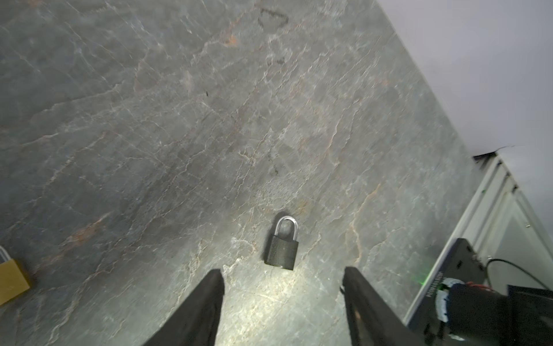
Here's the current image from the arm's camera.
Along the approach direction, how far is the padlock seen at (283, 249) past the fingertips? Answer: Around 0.088 metres to go.
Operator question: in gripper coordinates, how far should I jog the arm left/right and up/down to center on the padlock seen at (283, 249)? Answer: Go 0.005 metres right and 0.074 metres down.
